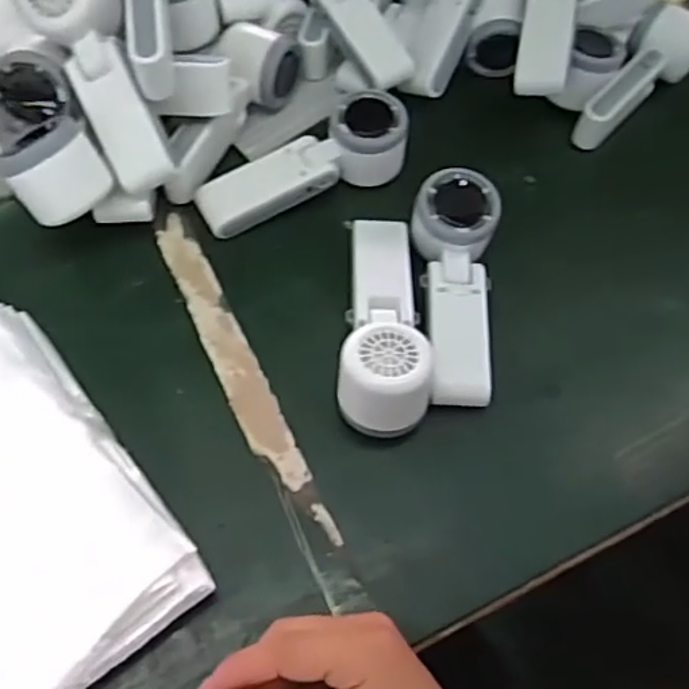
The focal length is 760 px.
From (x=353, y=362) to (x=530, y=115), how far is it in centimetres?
31.4

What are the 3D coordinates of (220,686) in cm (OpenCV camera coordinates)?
(-5.4, 15.0, 34.6)

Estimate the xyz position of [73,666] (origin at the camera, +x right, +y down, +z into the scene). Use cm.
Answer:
(-13.3, 15.8, 38.9)

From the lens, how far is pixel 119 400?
50.8 centimetres

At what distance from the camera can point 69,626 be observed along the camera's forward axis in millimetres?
401

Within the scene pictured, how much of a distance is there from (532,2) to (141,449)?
45.5cm

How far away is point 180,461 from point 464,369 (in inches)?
7.64

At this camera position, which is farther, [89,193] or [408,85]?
[408,85]

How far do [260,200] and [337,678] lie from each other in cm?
33.5

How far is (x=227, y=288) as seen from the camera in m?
0.555

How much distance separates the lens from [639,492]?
506mm

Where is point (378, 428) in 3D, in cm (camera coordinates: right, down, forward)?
(2.2, 5.3, 48.0)

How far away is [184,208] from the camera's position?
58.1 cm

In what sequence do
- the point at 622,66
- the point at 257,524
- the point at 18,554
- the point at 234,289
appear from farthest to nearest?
the point at 622,66 → the point at 234,289 → the point at 257,524 → the point at 18,554

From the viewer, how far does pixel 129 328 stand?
535 millimetres

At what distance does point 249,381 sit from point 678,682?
3.077 ft

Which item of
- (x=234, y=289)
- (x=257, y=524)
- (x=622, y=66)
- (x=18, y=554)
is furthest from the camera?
(x=622, y=66)

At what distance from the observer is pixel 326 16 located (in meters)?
0.616

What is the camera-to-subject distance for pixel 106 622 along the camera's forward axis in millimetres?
400

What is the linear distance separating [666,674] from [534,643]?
0.208 m

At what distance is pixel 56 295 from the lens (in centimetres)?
54.4

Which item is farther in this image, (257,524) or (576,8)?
(576,8)

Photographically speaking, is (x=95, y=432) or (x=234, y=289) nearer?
(x=95, y=432)
